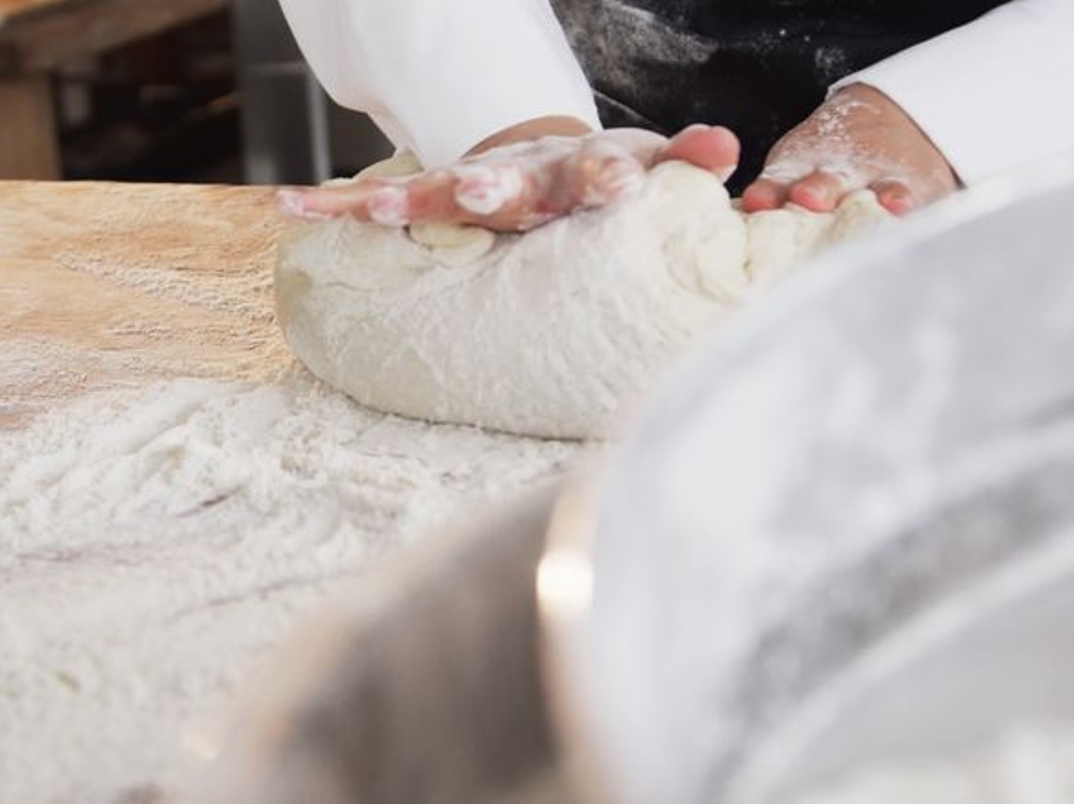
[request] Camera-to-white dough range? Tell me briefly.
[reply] Somewhere near 105.6 cm.
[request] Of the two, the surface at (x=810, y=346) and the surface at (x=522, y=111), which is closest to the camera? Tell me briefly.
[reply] Should be the surface at (x=810, y=346).
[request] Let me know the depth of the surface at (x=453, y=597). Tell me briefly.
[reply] The depth is 63.1 cm.
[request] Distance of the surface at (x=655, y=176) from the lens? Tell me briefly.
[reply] 107.0 cm, roughly.
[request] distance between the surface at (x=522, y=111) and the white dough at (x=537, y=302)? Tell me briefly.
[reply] Around 15.1 cm, point to point.
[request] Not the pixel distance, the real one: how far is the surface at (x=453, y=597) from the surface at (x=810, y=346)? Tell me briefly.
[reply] I'd say 10.4 cm.
